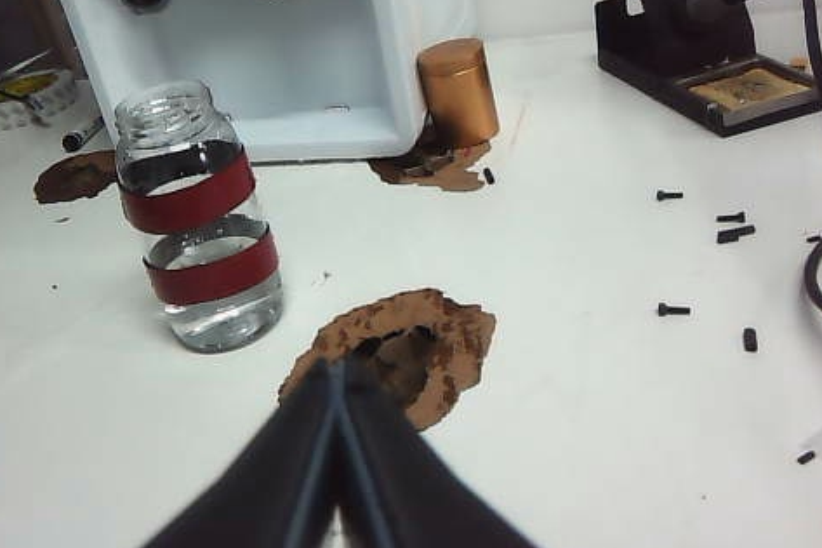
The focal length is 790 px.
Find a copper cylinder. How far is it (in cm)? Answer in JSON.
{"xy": [452, 66], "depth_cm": 53.1}
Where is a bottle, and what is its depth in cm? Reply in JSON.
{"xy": [185, 176], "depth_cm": 36.0}
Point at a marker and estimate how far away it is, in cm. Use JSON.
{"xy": [80, 136], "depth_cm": 72.5}
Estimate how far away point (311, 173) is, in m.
0.559
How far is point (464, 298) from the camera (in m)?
0.395
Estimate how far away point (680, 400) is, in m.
0.308
